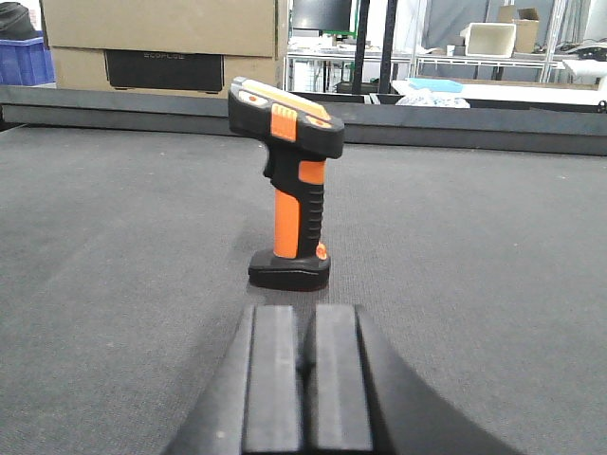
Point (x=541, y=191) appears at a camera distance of 73cm.
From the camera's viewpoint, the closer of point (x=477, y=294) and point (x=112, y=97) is point (x=477, y=294).
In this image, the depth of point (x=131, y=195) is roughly 66cm.
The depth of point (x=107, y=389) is 32cm.
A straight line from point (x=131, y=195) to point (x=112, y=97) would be 44cm long.
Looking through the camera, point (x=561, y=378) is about 34cm away.
